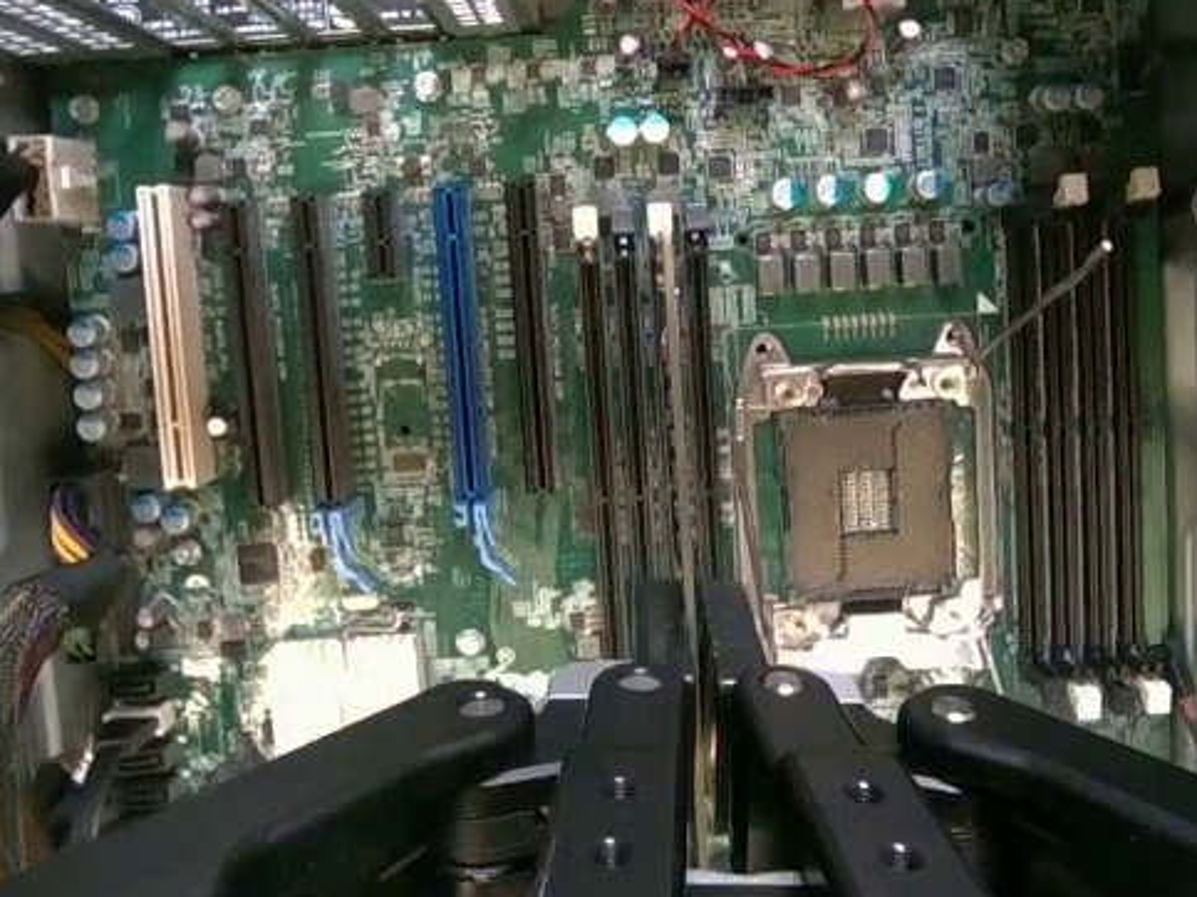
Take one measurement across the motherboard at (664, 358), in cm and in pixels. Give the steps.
True size ~ 32.1 cm
Opposite edges: (76, 392), (1160, 331)
Size in pixels = sqrt((1160 - 76)**2 + (392 - 331)**2) = 1086 px
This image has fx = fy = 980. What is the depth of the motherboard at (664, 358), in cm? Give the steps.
Distance from the camera = focal length * true size / size in pixels = 980 * 32.1 / 1086 = 29.0 cm
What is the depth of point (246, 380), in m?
0.281
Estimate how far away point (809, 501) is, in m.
0.292
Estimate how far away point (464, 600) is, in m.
0.295
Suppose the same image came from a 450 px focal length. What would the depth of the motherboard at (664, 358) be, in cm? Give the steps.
Distance from the camera = focal length * true size / size in pixels = 450 * 32.1 / 1086 = 13.3 cm
